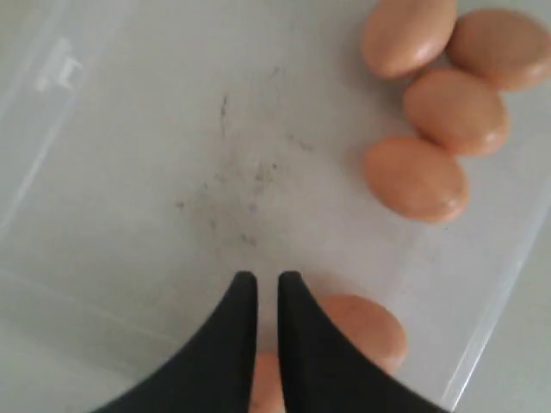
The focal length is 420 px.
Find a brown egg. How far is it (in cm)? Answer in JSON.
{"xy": [414, 176], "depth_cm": 21.3}
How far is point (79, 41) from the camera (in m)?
0.237
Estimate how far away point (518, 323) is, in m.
0.262
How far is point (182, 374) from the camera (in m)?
0.070
